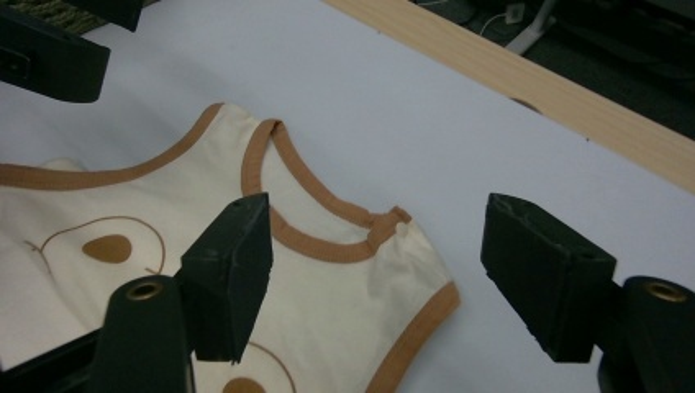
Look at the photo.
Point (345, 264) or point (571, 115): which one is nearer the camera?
Point (345, 264).
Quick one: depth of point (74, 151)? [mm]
243 mm.
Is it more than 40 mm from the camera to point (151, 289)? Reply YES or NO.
YES.
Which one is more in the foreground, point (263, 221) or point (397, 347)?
Point (263, 221).
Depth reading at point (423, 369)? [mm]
182 mm.
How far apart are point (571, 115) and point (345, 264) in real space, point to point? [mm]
259 mm.
